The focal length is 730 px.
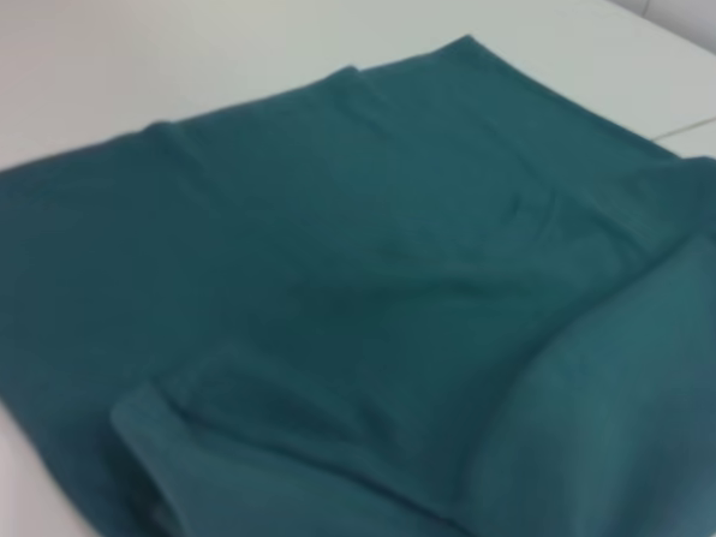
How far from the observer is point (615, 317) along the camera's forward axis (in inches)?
16.56

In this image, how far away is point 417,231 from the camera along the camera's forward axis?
1.488 feet

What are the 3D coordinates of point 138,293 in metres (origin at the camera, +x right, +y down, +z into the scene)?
(-0.112, 0.013, 0.375)

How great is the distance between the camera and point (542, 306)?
0.417 metres

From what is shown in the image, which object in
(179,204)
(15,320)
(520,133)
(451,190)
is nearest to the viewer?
(15,320)

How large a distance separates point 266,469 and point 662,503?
0.174 meters

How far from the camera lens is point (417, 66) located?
0.632 m

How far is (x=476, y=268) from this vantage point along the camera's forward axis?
0.434 meters

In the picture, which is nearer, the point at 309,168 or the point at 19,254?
the point at 19,254

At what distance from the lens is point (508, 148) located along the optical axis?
0.549 m

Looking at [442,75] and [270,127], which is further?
[442,75]

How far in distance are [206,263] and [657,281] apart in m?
0.271

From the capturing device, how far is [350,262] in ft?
1.379

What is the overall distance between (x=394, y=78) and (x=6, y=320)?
0.373 meters

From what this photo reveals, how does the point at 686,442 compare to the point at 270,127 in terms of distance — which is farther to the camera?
the point at 270,127

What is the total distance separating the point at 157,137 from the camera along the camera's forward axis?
1.596 ft

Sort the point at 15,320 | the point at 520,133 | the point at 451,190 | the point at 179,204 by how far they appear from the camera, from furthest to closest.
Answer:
the point at 520,133
the point at 451,190
the point at 179,204
the point at 15,320

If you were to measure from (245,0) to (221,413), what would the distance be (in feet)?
1.575

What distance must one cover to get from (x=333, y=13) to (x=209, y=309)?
0.418 metres

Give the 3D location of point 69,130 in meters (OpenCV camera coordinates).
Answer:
(-0.187, -0.090, 0.478)

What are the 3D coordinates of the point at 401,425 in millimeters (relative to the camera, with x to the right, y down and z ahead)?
(20, 73, 337)

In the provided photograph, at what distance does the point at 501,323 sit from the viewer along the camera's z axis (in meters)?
0.401

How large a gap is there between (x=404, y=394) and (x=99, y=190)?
0.726ft
